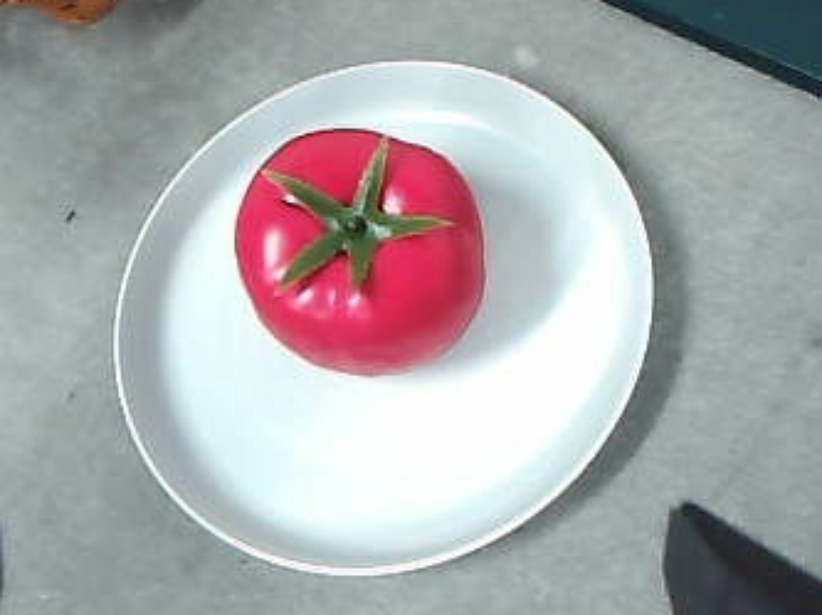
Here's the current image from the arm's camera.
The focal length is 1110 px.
**Question:** Real dimensions only: which is smaller, the tomato at (359, 230) or the white plate at (322, 470)?
**Answer:** the tomato

**Question:** With the white plate at (322, 470) as the fixed target, is the tomato at (359, 230) moved down or up in the image?
**Answer:** down

